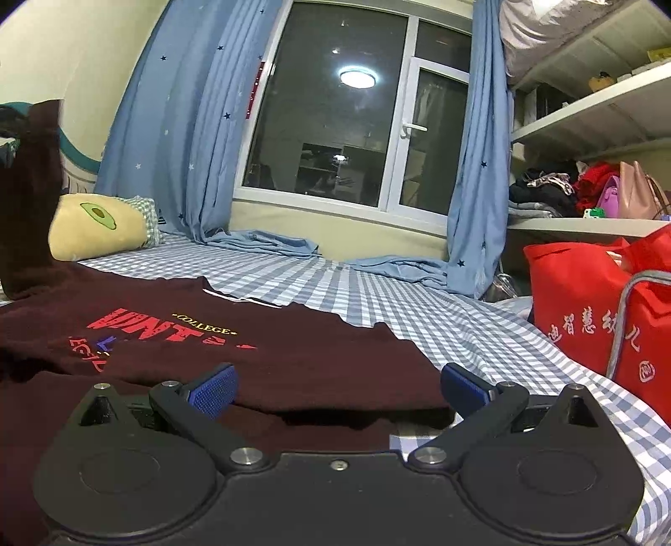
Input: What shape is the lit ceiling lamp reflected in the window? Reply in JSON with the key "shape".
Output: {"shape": "round"}
Input: Could you estimate how far the dark maroon sweatshirt at <260, 349> is from the camera? [meters] Round it.
Output: approximately 0.39 m
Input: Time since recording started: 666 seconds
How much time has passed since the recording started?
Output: 666 seconds have passed since the recording started.
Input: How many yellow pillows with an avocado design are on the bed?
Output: One pillow
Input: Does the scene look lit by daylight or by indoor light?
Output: Indoor light
